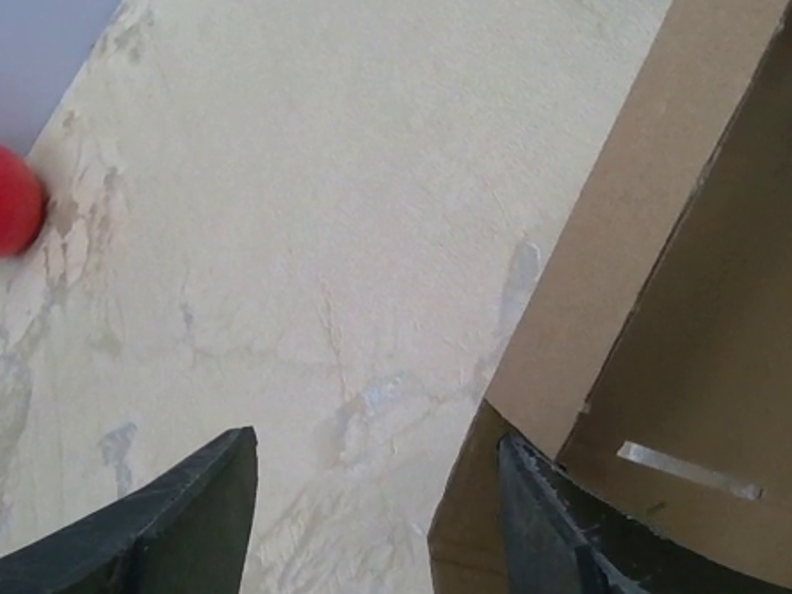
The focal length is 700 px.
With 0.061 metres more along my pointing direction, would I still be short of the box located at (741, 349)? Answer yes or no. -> No.
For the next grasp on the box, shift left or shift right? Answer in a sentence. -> Pretty sure it's right.
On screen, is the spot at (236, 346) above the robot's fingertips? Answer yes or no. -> Yes.
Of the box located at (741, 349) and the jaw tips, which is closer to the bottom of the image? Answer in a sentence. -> The jaw tips are closer to the bottom edge than the box located at (741, 349).
